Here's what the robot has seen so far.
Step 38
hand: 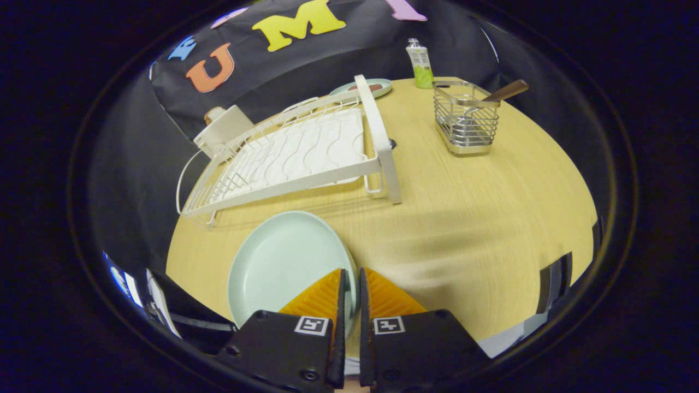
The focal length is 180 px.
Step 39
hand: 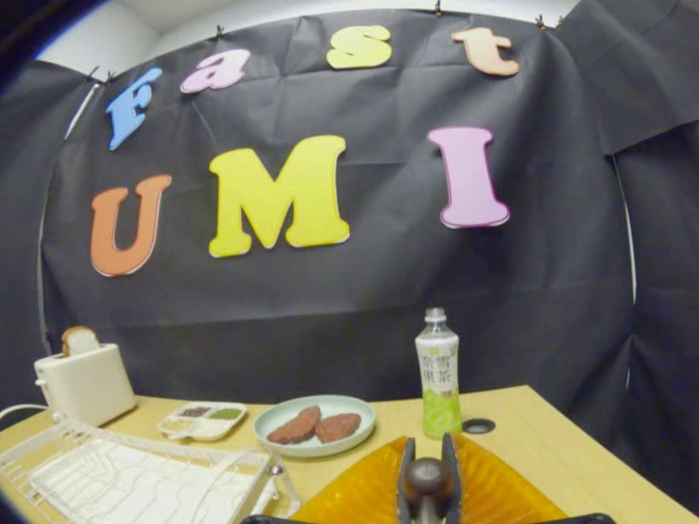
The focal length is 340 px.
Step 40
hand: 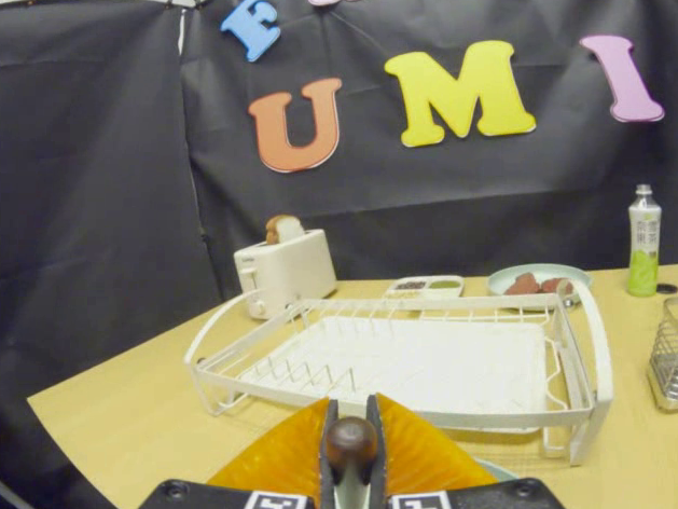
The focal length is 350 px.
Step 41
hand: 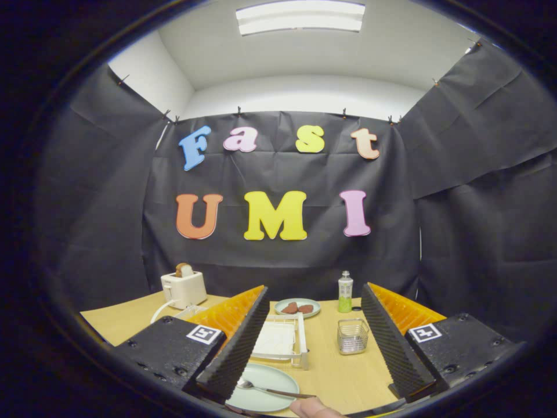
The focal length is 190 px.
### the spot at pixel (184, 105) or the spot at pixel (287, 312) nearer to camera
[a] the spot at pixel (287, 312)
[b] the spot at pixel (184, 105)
a

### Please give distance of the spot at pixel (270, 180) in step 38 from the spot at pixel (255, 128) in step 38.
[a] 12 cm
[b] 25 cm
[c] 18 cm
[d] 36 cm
c

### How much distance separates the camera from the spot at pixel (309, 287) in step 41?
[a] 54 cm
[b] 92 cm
b

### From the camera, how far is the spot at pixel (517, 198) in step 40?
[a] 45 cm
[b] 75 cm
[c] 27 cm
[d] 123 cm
b

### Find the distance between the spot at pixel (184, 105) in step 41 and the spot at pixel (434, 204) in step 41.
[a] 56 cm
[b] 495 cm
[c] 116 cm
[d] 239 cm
d

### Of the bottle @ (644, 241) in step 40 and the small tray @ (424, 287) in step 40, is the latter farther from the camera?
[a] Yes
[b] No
a

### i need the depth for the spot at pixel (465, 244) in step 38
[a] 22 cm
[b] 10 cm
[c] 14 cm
c

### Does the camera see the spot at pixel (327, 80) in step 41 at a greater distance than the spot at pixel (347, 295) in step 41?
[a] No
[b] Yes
b

